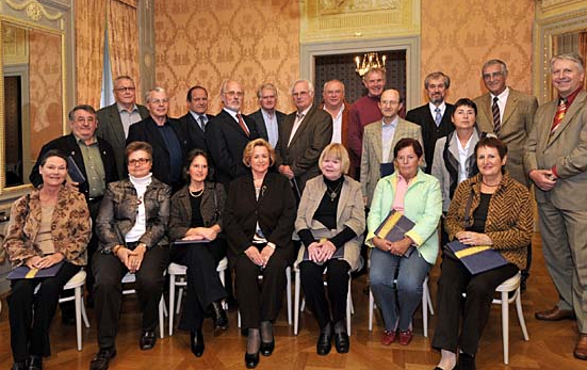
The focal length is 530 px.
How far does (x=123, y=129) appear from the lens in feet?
14.8

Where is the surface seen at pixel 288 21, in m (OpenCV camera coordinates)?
(-0.07, -2.22, 7.27)

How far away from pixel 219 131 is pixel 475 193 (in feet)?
6.59

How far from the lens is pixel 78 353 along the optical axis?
3.26 metres

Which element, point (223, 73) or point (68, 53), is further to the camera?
point (223, 73)

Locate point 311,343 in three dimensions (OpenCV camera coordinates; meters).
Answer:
(0.12, 1.01, 3.38)

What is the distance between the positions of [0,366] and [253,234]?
1.69m

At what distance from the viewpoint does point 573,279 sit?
3380 millimetres

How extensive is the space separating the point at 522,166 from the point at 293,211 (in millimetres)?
1803

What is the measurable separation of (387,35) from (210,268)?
15.0ft

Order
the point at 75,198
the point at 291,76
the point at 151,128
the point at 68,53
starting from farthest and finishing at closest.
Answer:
the point at 291,76, the point at 68,53, the point at 151,128, the point at 75,198

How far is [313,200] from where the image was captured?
12.1ft

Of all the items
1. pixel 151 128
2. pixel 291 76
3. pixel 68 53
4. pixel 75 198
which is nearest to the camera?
pixel 75 198

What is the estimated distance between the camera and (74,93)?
5653mm

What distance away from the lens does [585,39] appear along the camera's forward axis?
277 inches

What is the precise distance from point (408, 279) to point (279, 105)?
14.8ft

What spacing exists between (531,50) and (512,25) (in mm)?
380

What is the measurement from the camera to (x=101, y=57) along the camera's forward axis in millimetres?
6194

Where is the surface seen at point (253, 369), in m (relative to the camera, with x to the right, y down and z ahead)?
(-0.23, 1.04, 3.01)

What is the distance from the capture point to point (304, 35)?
23.7 ft

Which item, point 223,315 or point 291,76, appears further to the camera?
point 291,76

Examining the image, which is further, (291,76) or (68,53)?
(291,76)

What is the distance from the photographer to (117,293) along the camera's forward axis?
325 cm
